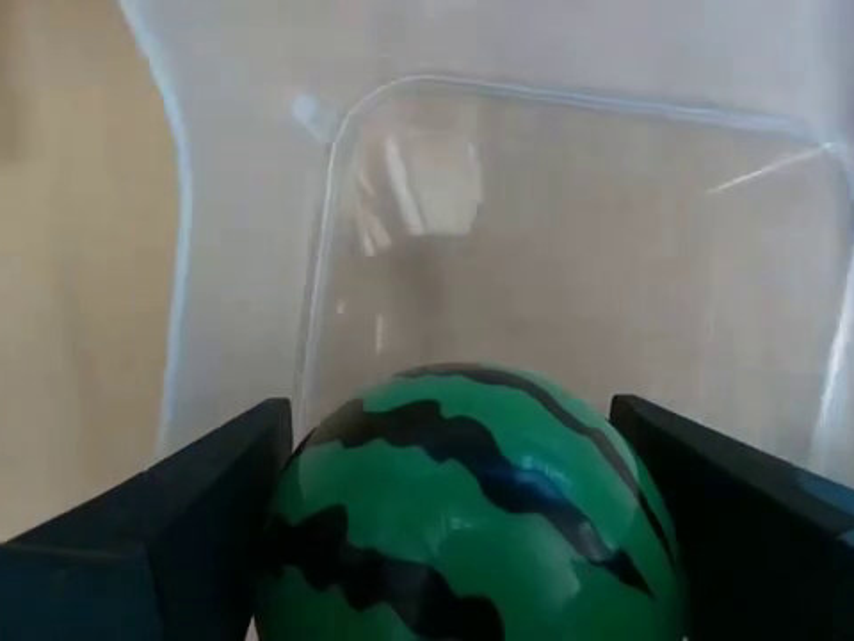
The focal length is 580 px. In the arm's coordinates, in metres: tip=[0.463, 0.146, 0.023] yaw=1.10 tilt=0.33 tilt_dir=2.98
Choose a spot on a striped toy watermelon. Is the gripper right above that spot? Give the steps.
Striped toy watermelon: at (472, 526)
Where the gripper would land: (457, 422)
Error right in the picture ≈ 0.002 m
Error up in the picture ≈ -0.001 m
Picture right, in the arm's axes = (cos(yaw), sin(yaw)) = (cos(1.10), sin(1.10)) = (0.454, 0.891)
Picture up, in the arm's axes = (-sin(yaw), cos(yaw)) = (-0.891, 0.454)
Move = error right · picture right + error up · picture up = 0.002 · (0.454, 0.891) + (-0.001) · (-0.891, 0.454) = (0.002, 0.001) m
New position = tip + move = (0.463, 0.146) + (0.002, 0.001) = (0.465, 0.147) m
Distance to move = √(0.002² + 0.001²) = 0.002 m
Lined up (within 0.02 m)? 0.002 < 0.02, so yes
